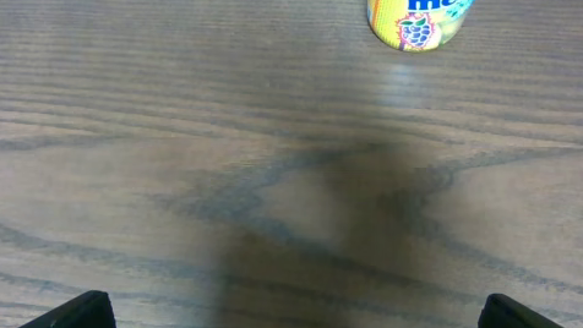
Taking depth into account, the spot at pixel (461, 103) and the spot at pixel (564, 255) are nine centimetres apart.
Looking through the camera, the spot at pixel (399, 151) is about twenty-one centimetres away.
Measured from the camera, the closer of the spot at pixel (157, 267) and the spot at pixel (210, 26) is the spot at pixel (157, 267).
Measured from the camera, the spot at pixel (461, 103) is twenty-two centimetres away.
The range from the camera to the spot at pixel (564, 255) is nineteen centimetres.
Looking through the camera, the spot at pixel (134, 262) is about twenty centimetres away.
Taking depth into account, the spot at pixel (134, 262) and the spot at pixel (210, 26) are fifteen centimetres apart.
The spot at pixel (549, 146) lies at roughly twenty-one centimetres from the camera.
